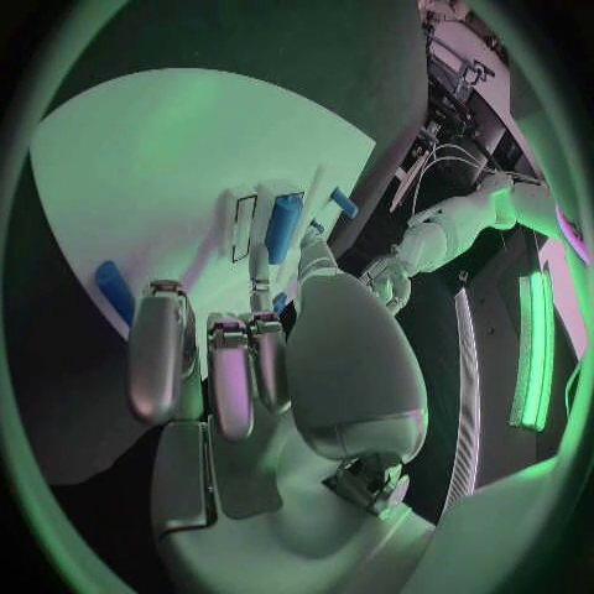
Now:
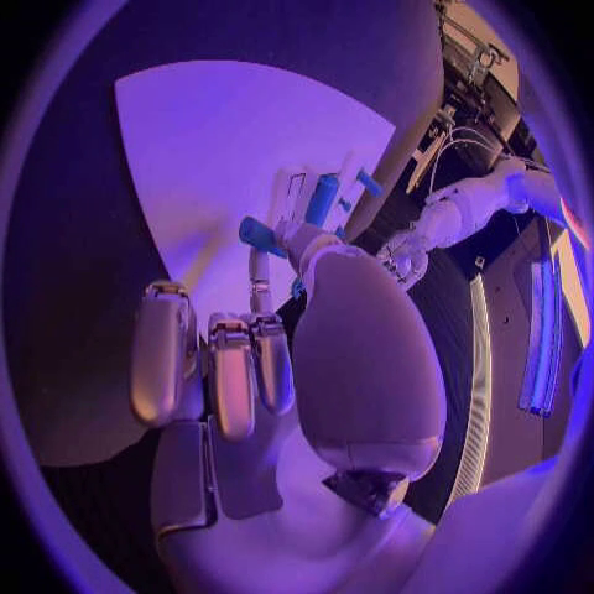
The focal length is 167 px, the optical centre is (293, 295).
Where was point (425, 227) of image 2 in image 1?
[407, 251]
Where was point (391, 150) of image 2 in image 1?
[371, 168]
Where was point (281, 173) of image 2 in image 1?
[227, 196]
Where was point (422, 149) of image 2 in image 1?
[405, 168]
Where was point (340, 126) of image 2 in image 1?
[306, 137]
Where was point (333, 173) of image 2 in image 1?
[296, 194]
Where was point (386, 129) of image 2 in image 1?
[366, 144]
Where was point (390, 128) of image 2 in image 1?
[370, 143]
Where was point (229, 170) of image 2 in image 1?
[156, 196]
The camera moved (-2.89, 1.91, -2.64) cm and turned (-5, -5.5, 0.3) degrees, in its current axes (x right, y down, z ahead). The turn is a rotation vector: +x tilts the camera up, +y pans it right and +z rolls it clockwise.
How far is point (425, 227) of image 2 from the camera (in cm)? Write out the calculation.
Same point in image 1: (407, 251)
Lens distortion: too large to triangulate
Depth by eye ~ 31.5 cm
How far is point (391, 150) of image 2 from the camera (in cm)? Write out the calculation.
Same point in image 1: (371, 168)
Lens distortion: too large to triangulate
Depth by eye ~ 30.2 cm
